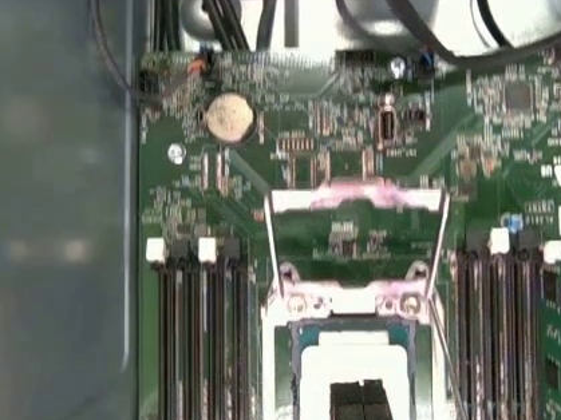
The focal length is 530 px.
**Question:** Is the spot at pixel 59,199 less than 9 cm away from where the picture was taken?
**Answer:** No

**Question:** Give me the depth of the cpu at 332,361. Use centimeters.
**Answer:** About 21.6 cm

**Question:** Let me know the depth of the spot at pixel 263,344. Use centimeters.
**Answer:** About 22.6 cm

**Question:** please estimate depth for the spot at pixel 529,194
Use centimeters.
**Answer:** About 21.6 cm

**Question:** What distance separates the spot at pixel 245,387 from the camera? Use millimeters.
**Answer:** About 226 mm

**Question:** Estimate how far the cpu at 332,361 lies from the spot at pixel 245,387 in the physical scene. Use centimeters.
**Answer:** About 3.9 cm

